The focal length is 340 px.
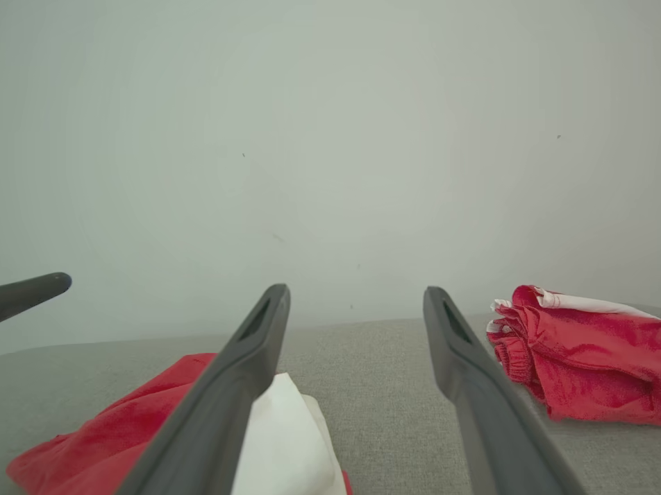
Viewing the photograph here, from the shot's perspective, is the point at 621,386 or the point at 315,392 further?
the point at 315,392

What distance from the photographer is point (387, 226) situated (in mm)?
656

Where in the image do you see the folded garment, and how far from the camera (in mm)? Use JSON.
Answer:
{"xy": [611, 365], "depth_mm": 224}

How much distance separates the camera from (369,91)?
609 mm

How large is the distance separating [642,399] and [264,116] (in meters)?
0.658

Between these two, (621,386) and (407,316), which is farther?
(407,316)

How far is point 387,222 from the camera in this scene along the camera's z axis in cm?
65.4

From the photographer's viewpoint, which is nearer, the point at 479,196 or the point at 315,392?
the point at 315,392

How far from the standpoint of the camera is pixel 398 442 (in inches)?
9.68

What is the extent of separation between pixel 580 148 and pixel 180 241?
78.4cm

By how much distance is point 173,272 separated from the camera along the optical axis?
772 millimetres

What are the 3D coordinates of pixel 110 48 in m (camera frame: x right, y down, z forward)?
(-0.403, -0.365, 0.676)

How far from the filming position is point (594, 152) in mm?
555

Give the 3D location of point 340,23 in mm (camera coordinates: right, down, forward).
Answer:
(18, -374, 594)

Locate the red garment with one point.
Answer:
(126, 428)

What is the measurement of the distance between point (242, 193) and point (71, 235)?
420 millimetres

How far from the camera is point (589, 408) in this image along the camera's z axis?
8.55 inches

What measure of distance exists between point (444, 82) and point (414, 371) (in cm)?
49.0

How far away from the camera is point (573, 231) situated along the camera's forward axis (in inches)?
23.29
